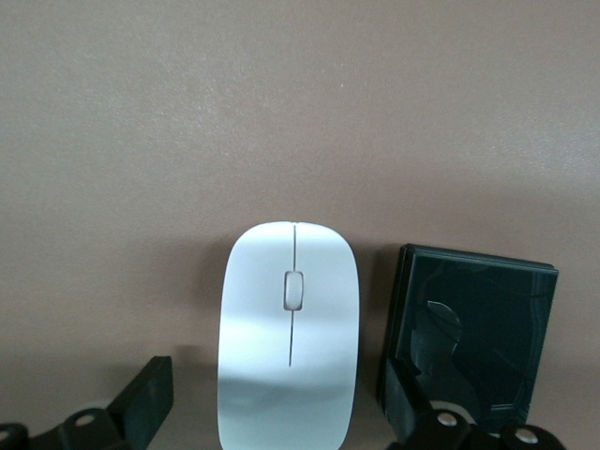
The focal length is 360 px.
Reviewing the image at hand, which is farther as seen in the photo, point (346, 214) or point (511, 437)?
point (346, 214)

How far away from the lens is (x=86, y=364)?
6.38 inches

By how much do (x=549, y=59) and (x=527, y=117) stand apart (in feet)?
0.094

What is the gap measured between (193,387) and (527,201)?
0.185 meters

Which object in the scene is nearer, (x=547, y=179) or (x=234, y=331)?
(x=234, y=331)

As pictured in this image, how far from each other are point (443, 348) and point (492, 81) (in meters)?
0.126

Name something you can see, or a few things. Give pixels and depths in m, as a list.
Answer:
- white mouse [289, 334]: 0.150 m
- black phone [473, 328]: 0.160 m

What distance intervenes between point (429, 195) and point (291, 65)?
0.285 feet

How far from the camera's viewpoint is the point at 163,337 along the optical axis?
16.5 cm

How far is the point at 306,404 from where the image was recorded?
0.154 m

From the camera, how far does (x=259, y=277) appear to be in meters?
0.150

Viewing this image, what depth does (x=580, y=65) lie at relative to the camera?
0.173 metres

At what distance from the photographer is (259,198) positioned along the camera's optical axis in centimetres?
16.3

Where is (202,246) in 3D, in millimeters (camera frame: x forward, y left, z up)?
(163, 45, -8)

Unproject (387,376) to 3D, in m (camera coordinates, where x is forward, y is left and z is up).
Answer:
(0.142, -0.033, -0.058)

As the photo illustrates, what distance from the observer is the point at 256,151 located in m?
0.161

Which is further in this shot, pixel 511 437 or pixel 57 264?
pixel 57 264

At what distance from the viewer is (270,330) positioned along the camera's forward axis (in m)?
0.150
